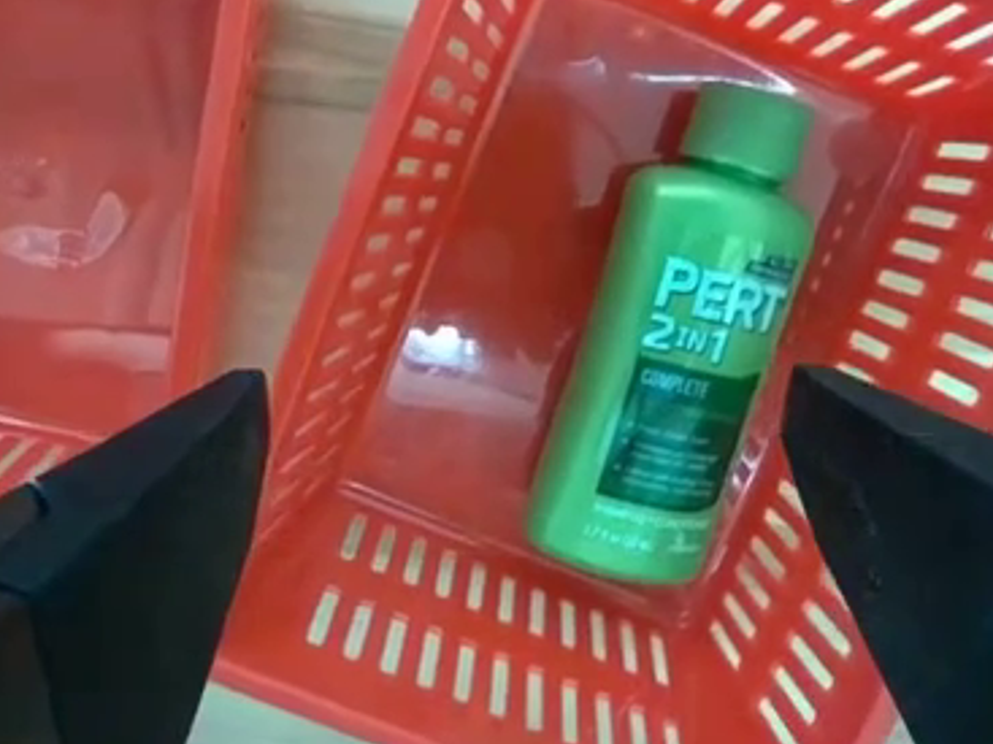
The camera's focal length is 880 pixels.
[request] Width of the green tube greater than 50 millimetres? Write 1 for yes and 0 for no.
[reply] 0
[request] Give the depth of the green tube relative to the camera. (in mm) Leave out the unit.
[reply] 161
[request] Give me the longest visible dimension of the green tube. (in mm) Leave out the unit.
[reply] 97
